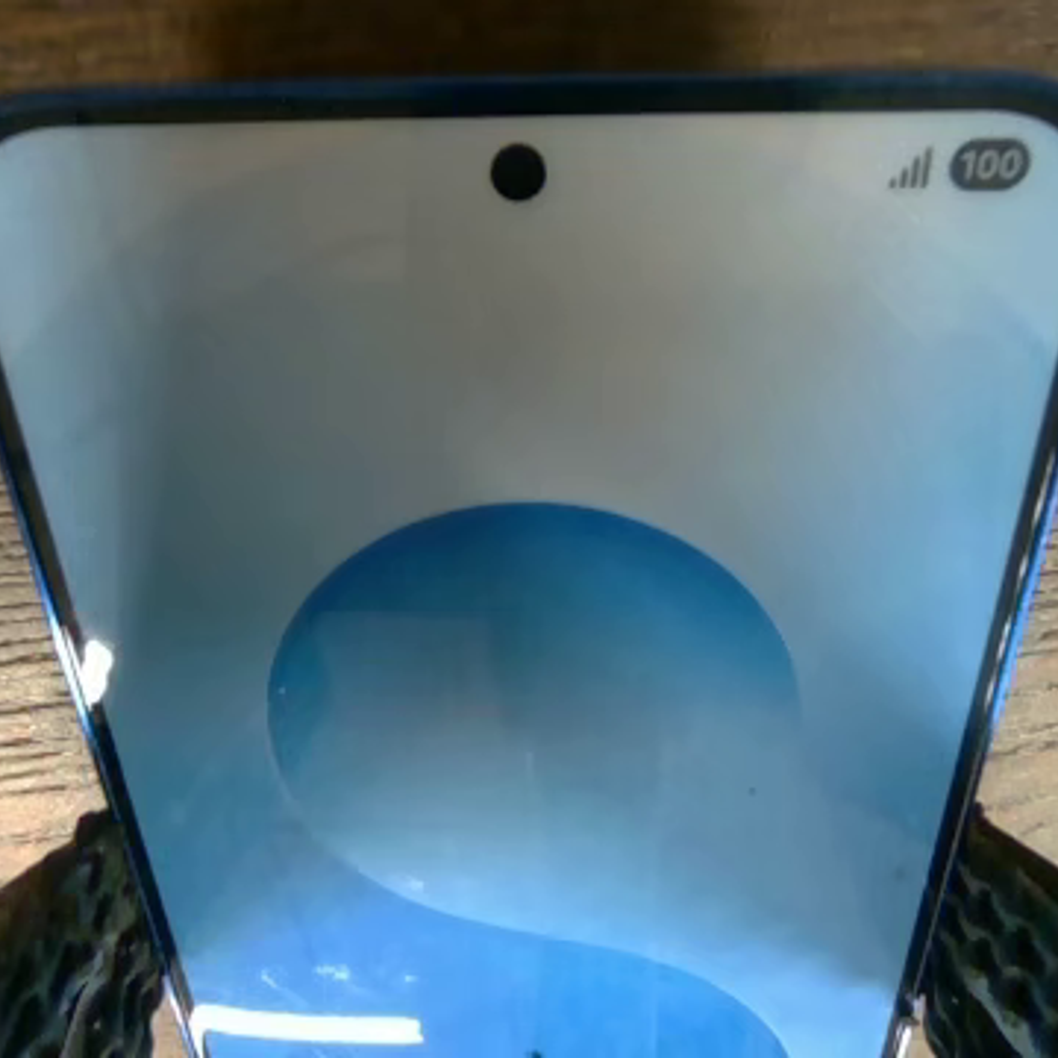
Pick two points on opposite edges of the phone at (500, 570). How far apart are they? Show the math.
Actual size ≈ 7.6 cm
Edge pixels: (38, 577), (1035, 563)
Size in pixels = √((1035 − 38)² + (577 − 563)²) = 997 px
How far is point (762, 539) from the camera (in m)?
0.071
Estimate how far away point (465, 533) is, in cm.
7.1
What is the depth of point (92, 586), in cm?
7.3
